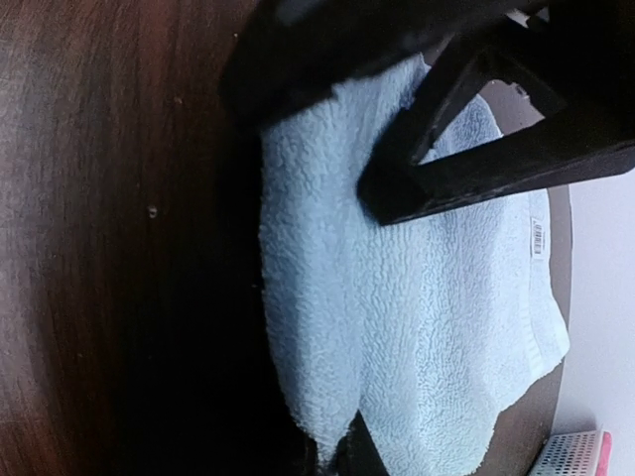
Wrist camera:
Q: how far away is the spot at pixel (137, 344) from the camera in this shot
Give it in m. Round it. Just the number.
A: 0.07
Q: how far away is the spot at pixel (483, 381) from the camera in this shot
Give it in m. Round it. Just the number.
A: 0.15
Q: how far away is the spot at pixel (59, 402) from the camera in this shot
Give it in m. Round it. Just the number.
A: 0.05
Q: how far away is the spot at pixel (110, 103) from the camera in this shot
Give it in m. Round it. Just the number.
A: 0.06
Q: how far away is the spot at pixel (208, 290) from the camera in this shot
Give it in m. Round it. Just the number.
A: 0.08
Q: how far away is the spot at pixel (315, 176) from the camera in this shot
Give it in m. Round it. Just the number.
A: 0.08
